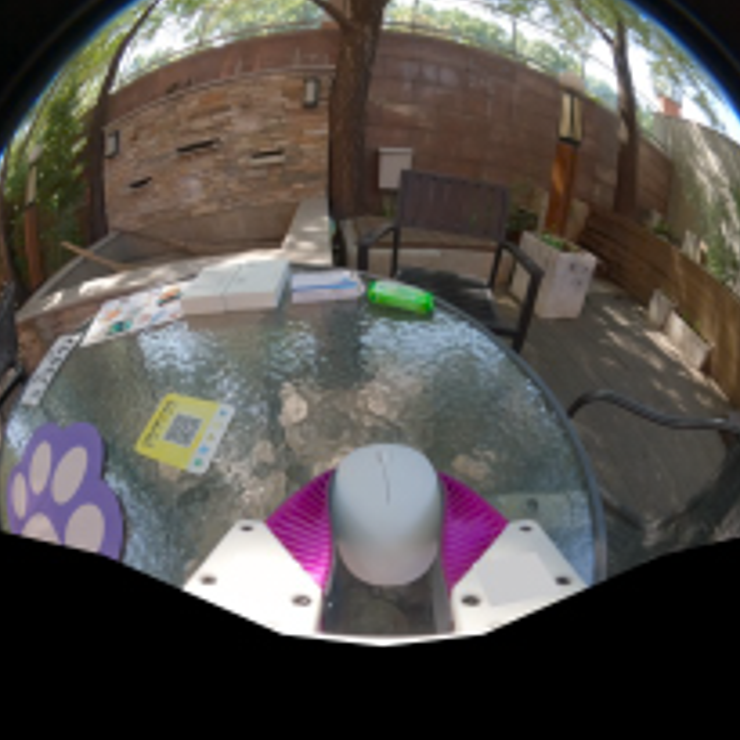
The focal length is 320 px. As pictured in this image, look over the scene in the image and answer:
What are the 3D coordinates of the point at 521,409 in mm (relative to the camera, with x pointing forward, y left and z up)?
(294, -153, -41)

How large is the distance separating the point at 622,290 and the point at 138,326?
162.19 inches

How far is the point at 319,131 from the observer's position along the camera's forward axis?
7.341 ft

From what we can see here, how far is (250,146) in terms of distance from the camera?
2207 millimetres

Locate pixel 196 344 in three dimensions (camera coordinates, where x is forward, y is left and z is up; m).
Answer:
(0.353, 0.218, 0.030)

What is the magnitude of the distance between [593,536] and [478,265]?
2337 mm

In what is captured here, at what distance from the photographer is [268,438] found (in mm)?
258

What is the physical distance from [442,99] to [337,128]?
1198 millimetres

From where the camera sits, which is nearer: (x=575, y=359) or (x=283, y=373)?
(x=283, y=373)

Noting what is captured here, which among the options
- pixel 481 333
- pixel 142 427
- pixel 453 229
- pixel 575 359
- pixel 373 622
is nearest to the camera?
pixel 373 622

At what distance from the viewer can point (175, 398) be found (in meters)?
0.283

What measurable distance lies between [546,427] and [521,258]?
0.906 m

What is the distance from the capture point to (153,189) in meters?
2.217

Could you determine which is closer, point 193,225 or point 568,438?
point 568,438

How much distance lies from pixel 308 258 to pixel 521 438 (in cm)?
124.3

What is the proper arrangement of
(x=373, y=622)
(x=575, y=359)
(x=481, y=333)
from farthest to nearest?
(x=575, y=359) > (x=481, y=333) > (x=373, y=622)

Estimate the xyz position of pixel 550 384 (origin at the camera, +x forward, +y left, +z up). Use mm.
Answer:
(1428, -920, -80)

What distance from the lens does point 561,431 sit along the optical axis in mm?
269

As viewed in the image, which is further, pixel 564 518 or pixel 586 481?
pixel 586 481

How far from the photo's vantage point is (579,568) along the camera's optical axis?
0.520 feet

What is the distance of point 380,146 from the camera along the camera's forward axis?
2545 millimetres

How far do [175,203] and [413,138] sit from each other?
98.83 inches

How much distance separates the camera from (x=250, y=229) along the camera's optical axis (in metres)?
2.752
